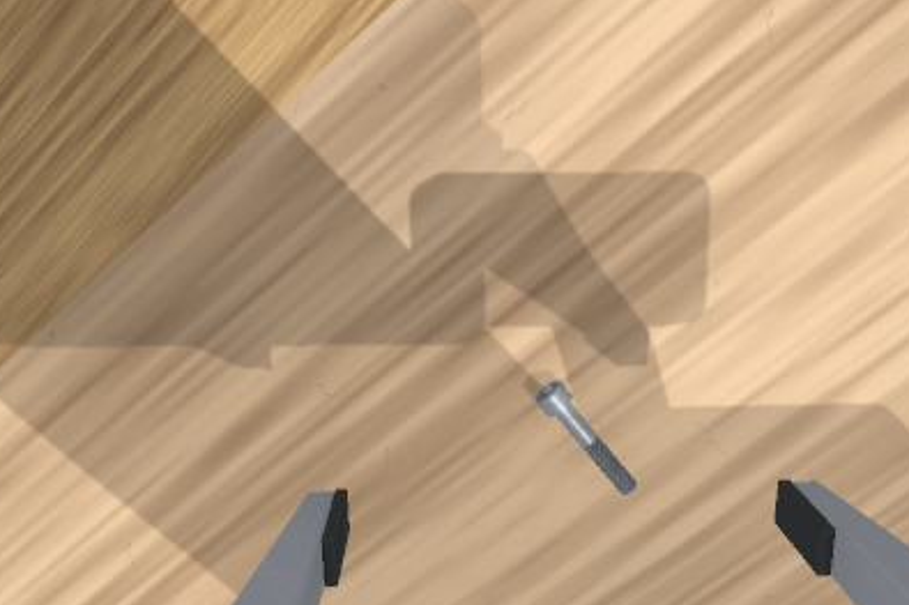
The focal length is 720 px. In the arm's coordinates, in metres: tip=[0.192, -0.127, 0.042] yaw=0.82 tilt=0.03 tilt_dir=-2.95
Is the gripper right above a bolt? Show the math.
Bolt: at (562, 408)
Where the gripper would land: (537, 414)
Gap right in the image ≈ 0.004 m
Gap up in the image ≈ 0.004 m
Image right, in the arm's axes = (cos(yaw), sin(yaw)) = (cos(0.82), sin(0.82)) = (0.682, 0.731)
Image up, in the arm's axes = (-sin(yaw), cos(yaw)) = (-0.731, 0.682)
Move = gap right × image right + gap up × image up = 0.004 × (0.682, 0.731) + 0.004 × (-0.731, 0.682) = (0.000, 0.006) m
Target = tip + move = (0.192, -0.127) + (0.000, 0.006) = (0.192, -0.121) m
Distance to move = √(0.000² + 0.006²) = 0.006 m
Lined up (within 0.02 m)? 0.006 < 0.02, so yes
